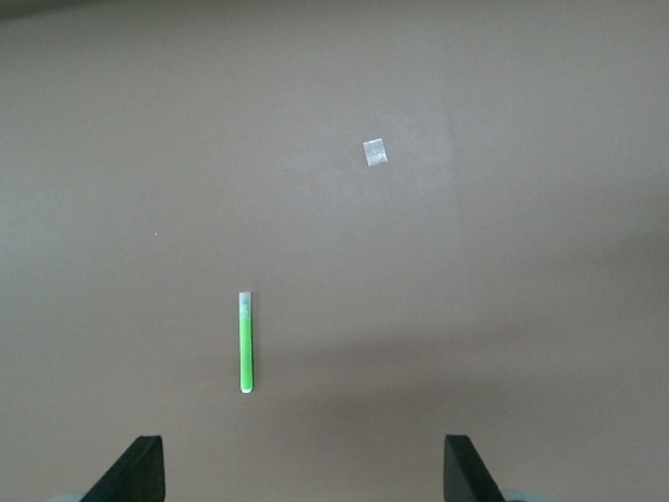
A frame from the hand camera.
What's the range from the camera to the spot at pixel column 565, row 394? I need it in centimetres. About 57.9 cm from the camera.
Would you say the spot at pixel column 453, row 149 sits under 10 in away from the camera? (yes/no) No.
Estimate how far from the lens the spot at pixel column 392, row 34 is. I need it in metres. It's roughly 0.584 m from the lens.
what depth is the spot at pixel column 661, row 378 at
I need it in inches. The spot at pixel column 661, row 378 sits about 22.3 in away.
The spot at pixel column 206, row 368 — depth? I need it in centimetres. Maybe 62.7 cm.
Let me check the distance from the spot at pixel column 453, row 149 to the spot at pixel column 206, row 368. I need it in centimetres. Estimated: 42.4 cm.
